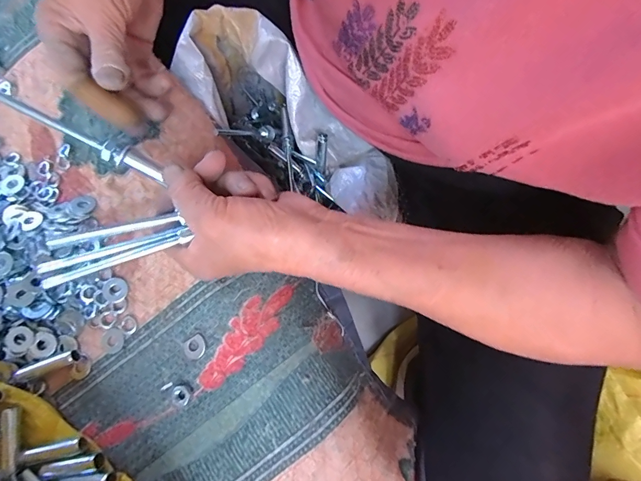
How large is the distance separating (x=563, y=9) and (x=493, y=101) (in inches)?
2.08

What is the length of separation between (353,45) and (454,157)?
0.117m

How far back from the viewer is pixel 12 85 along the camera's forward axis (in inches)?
13.17

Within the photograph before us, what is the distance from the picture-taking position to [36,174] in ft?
1.051

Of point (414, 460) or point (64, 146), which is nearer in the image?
point (414, 460)

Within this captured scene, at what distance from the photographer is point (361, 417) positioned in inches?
10.59

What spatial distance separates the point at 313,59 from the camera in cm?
36.6

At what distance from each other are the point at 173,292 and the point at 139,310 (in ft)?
0.101

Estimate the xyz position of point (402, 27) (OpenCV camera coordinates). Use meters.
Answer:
(0.050, -0.129, 0.228)

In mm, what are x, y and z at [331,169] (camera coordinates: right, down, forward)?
(13, -84, 446)

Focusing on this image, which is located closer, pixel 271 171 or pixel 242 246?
pixel 242 246

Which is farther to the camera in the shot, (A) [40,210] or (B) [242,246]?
(A) [40,210]

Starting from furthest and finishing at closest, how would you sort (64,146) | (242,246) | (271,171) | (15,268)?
(271,171) → (64,146) → (15,268) → (242,246)

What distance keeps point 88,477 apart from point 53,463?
34 mm

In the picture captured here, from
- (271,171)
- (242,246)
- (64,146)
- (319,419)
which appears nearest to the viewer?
(242,246)

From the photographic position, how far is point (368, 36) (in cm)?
26.1

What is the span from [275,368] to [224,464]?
7.1 centimetres

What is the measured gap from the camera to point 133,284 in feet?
0.957

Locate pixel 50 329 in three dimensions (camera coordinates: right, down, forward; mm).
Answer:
(-206, 68, 288)

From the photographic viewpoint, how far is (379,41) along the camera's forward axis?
0.833ft

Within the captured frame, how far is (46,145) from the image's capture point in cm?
32.6

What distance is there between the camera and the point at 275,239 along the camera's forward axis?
0.742ft

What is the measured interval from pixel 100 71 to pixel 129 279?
0.148 m
